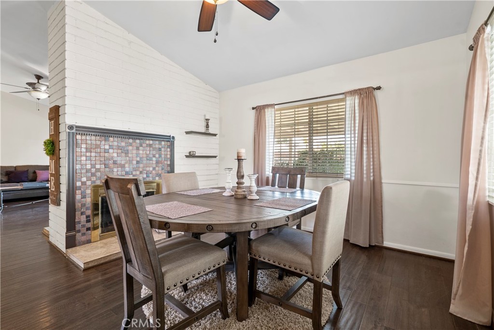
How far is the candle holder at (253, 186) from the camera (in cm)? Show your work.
Endpoints: (253, 173), (253, 199)
Actual span ≈ 20.8 cm
Apparent span = 199 - 173 = 26 px
Focal length ≈ 220 px
Distance = focal length · actual span / apparent span = 220 · 20.8 / 26 = 176.0 cm
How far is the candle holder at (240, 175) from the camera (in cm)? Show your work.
Endpoints: (240, 158), (240, 198)
Actual span ≈ 33.1 cm
Apparent span = 198 - 158 = 40 px
Distance = focal length · actual span / apparent span = 220 · 33.1 / 40 = 182.1 cm
